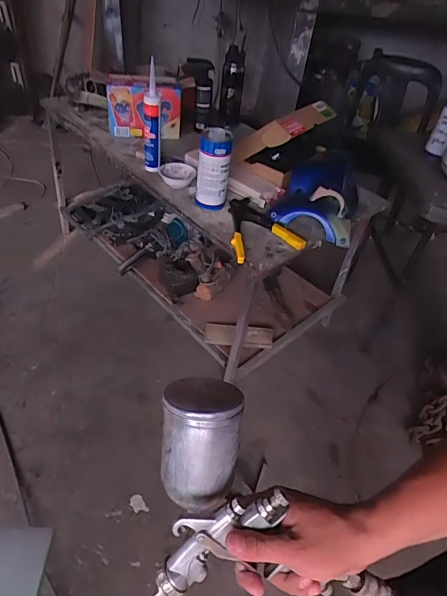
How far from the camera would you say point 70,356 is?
153.1 cm

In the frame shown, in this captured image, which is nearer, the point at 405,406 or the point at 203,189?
the point at 203,189

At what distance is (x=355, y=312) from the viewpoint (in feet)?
5.437

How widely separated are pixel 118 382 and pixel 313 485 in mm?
687

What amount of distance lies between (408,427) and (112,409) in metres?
0.967

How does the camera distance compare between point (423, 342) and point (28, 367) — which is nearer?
point (28, 367)

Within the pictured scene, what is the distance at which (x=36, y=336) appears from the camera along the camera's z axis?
5.088ft

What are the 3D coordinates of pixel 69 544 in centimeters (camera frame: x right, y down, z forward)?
(-39.2, 62.7, 108.7)

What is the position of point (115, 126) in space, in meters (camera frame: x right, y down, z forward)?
(-0.360, -0.574, 1.426)

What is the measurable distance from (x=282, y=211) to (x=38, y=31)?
6.845 feet

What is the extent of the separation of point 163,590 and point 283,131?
3.506ft

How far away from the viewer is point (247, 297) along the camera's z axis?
1.490m

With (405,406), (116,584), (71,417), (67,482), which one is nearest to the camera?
(116,584)

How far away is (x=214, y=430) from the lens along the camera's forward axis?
384 mm

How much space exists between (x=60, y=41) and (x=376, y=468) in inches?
105.31

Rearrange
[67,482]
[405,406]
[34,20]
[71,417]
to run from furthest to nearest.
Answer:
[34,20], [405,406], [71,417], [67,482]

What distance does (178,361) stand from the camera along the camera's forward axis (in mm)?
1578

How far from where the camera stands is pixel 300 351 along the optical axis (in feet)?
5.292

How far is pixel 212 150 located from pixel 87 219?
0.885 metres

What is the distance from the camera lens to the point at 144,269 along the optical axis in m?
1.671

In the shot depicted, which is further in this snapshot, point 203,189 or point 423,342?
point 423,342

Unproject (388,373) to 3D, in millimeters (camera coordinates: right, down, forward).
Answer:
(636, 291, 1644)

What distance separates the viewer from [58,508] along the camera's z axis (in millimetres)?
1168
